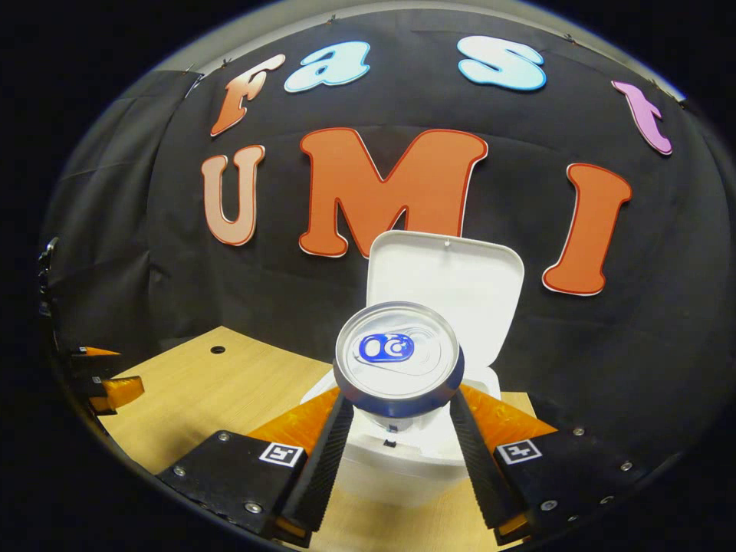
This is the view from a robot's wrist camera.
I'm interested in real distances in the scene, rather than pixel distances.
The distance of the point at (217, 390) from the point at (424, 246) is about 23.4 in.
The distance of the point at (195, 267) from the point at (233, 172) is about 15.7 in.
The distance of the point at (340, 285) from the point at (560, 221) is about 17.4 in.
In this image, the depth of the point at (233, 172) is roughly 19.8 in.
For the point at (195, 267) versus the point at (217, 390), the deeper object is the point at (195, 267).
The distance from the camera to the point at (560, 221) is 12.2 in.
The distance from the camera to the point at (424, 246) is 9.7 in.
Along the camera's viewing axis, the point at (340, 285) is 20.0 in out.
